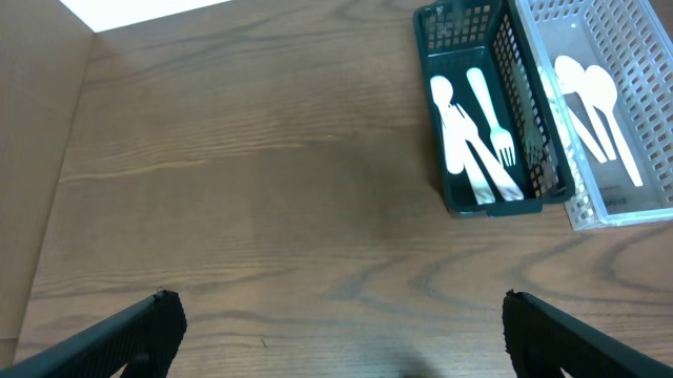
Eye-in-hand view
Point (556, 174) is 0.07 m above the table.
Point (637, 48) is 0.06 m above the table.
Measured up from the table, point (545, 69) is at 0.09 m.
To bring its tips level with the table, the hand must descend 0.35 m.
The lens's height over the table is 0.45 m.
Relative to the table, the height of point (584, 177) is 0.09 m.
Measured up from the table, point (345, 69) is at 0.00 m.
